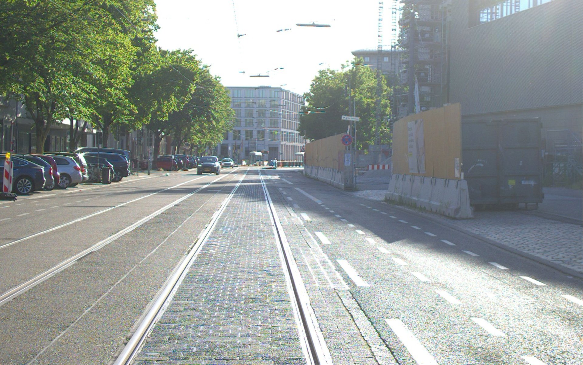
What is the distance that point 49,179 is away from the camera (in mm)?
38936

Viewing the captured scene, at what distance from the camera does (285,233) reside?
20.4m

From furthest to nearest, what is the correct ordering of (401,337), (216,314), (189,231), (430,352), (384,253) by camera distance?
(189,231) → (384,253) → (216,314) → (401,337) → (430,352)

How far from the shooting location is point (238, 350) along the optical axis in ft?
26.9

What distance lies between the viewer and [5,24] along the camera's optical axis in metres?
37.3

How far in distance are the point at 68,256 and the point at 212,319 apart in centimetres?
598

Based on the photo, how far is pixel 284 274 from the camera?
529 inches

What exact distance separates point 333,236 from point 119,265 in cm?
680

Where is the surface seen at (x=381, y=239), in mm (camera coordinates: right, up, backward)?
(1731, -1128, -19597)

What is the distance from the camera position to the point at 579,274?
15.1m

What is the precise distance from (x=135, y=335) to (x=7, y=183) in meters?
30.6

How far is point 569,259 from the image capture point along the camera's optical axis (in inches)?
668

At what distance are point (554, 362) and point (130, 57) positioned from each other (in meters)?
49.2

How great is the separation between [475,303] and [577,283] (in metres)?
2.94

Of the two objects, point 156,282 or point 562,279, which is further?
point 562,279

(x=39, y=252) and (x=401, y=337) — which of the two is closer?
(x=401, y=337)

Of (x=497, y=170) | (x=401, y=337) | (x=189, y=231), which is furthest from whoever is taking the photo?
(x=497, y=170)

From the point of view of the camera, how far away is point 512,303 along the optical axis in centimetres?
1145

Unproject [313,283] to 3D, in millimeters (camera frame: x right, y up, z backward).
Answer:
(285, -1259, -12635)

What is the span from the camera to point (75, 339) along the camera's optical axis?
845 cm

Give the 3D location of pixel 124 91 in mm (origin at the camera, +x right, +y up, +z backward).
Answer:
(-8997, 4758, -56857)

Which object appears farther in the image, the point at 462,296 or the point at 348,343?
the point at 462,296

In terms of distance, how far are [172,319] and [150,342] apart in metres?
1.09
